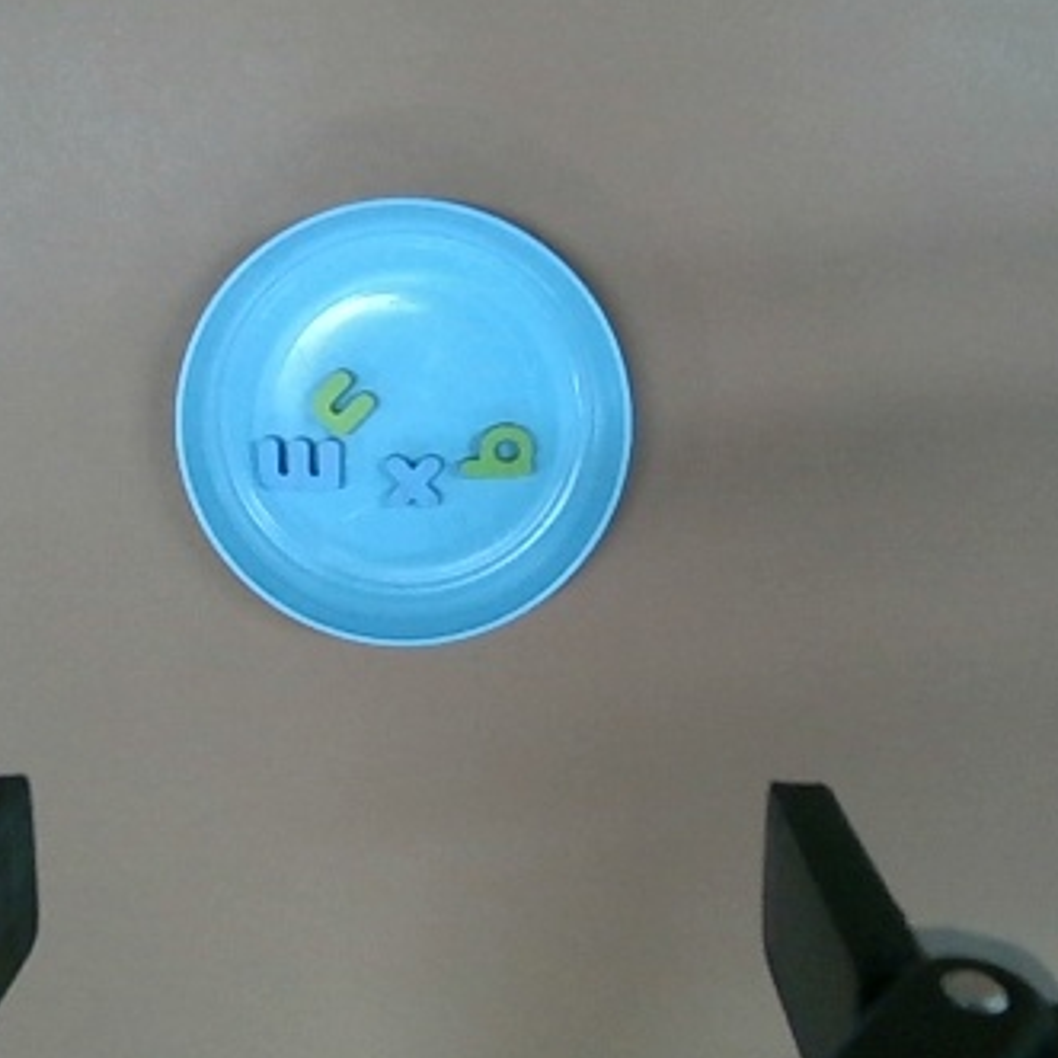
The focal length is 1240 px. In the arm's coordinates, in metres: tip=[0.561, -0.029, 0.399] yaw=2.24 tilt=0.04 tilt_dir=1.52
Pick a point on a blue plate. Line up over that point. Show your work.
Blue plate: pixel (407, 385)
Going straight down, the gripper lands at: (426, 419)
Error right in the picture ≈ -0.009 m
Error up in the picture ≈ 0.016 m
Picture right, in the arm's axes = (cos(yaw), sin(yaw)) = (cos(2.24), sin(2.24)) = (-0.620, 0.784)
Picture up, in the arm's axes = (-sin(yaw), cos(yaw)) = (-0.784, -0.620)
Move = error right × picture right + error up × picture up = -0.009 × (-0.620, 0.784) + 0.016 × (-0.784, -0.620) = (-0.007, -0.017) m
Target = tip + move = (0.561, -0.029) + (-0.007, -0.017) = (0.554, -0.046) m
Length of the move = √((-0.007)² + (-0.017)²) = 0.018 m
Already lined up (within 0.02 m)? 0.018 < 0.02, so yes
